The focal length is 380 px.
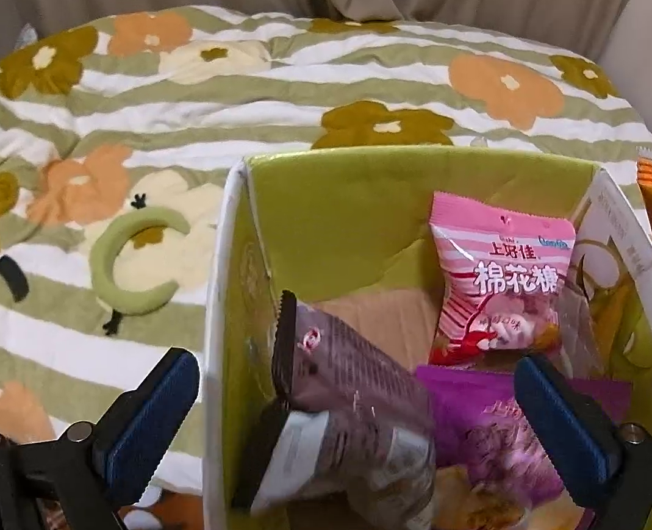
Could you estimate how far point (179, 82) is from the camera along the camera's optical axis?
28.33 inches

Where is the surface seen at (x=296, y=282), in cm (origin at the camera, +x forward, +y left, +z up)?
(27.1, 2.1, -1.2)

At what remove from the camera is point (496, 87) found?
745 millimetres

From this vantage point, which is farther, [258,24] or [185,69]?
[258,24]

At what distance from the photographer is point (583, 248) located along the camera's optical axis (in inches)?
9.53

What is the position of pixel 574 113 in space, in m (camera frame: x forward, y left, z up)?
(0.734, -0.614, 0.377)

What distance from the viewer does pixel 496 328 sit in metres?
0.231

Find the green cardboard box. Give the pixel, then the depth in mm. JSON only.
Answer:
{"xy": [236, 300], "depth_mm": 177}

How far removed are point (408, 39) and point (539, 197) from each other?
2.606ft

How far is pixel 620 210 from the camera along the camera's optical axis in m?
0.201

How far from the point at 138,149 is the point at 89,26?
50.1 centimetres

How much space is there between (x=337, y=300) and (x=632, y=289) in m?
0.222

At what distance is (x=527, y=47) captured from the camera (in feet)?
3.066

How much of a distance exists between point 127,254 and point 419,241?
1.643 feet

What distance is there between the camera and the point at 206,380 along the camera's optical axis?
14.3 centimetres

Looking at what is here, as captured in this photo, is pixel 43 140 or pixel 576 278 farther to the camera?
pixel 43 140

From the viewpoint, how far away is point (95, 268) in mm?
540

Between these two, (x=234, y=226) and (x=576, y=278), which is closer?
(x=234, y=226)
